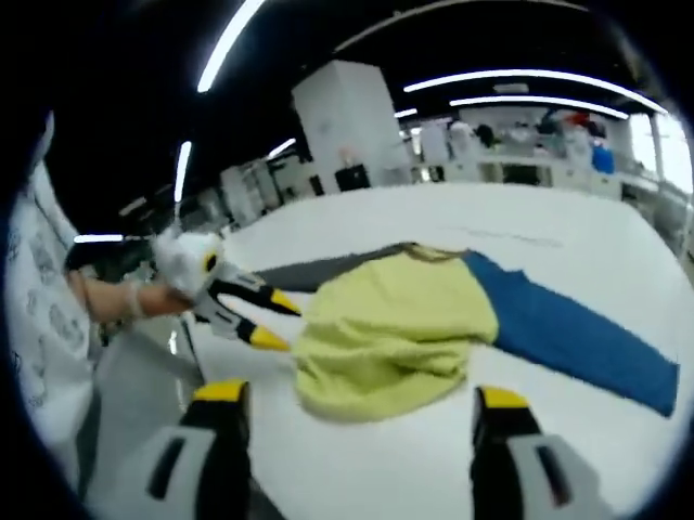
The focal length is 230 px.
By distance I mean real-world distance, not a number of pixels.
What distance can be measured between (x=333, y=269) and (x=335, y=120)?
2942 millimetres

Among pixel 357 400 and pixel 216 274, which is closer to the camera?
pixel 357 400

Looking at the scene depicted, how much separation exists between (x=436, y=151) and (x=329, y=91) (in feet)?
5.524

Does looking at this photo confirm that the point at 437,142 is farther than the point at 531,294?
Yes

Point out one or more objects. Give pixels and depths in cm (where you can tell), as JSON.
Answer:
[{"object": "blue sleeve", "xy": [564, 336]}, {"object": "grey sleeve", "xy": [315, 269], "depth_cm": 51.3}]

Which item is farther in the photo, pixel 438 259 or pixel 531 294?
pixel 438 259

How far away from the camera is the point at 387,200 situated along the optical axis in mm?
936

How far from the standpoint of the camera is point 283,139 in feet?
14.260

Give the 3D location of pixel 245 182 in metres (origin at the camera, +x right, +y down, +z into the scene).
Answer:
(-2.855, -2.474, 4.873)

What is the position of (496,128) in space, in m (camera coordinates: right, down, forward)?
(3.422, -3.768, 3.919)

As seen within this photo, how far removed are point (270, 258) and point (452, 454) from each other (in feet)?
2.261

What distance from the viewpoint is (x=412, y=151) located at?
2.393 m

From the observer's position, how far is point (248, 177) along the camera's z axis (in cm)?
486.2

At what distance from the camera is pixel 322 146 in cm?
284.4

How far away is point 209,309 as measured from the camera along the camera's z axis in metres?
0.235

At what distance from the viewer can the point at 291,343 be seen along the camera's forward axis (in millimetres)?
311

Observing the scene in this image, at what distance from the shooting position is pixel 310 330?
0.260 m

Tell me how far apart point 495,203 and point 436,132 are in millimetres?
1992
